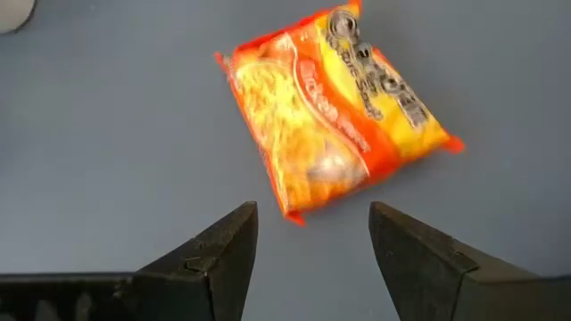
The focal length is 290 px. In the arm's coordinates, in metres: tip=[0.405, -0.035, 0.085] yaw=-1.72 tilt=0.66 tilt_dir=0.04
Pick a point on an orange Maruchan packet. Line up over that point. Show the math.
Orange Maruchan packet: pixel (342, 123)
Going straight down, the gripper lands at: (322, 229)
Error right in the picture: about 0.015 m
Error up in the picture: about 0.057 m
Picture right, in the arm's axes = (cos(yaw), sin(yaw)) = (cos(-1.72), sin(-1.72)) = (-0.149, -0.989)
Picture up, in the arm's axes = (-sin(yaw), cos(yaw)) = (0.989, -0.149)
Move = error right * picture right + error up * picture up = 0.015 * (-0.149, -0.989) + 0.057 * (0.989, -0.149) = (0.054, -0.023) m
New position = tip + move = (0.405, -0.035) + (0.054, -0.023) = (0.459, -0.058) m
Distance to move = sqrt(0.054^2 + (-0.023)^2) = 0.059 m
Already lined up (within 0.02 m)? 0.059 >= 0.02, so no
